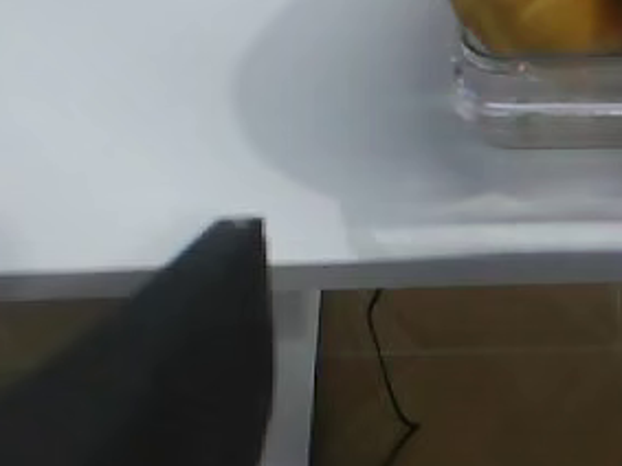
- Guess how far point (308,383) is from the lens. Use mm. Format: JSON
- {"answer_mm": 1114}
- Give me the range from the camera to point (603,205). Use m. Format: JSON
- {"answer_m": 0.27}
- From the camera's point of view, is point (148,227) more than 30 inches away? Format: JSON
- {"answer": false}
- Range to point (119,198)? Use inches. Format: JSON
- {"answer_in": 12}
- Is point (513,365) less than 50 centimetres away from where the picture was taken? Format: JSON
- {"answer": false}
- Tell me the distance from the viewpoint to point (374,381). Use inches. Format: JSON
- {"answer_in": 44}
